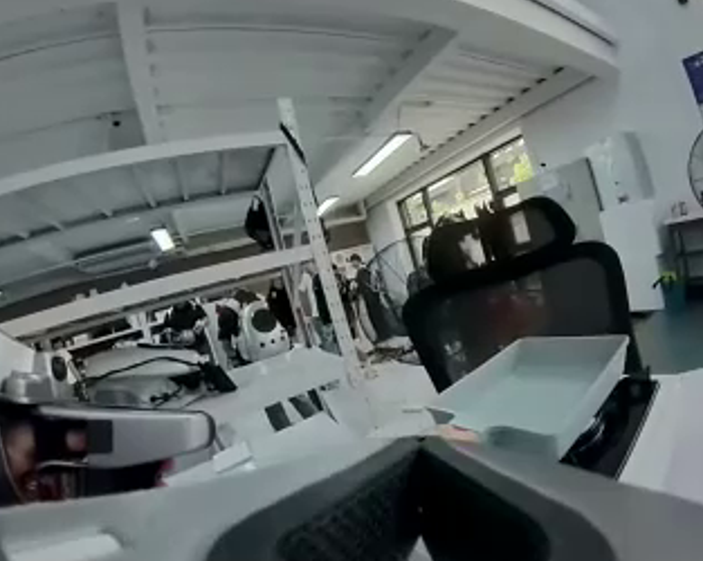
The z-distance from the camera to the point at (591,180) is 273.3 cm.
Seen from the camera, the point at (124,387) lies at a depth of 103.4 cm.
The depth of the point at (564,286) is 67.9 cm.
